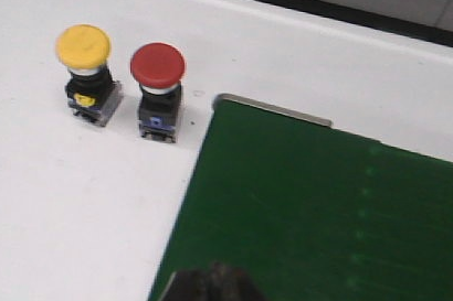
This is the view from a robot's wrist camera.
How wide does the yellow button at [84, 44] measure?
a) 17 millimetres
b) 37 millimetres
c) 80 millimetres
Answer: b) 37 millimetres
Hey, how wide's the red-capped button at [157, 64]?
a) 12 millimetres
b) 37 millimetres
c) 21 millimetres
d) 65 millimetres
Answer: b) 37 millimetres
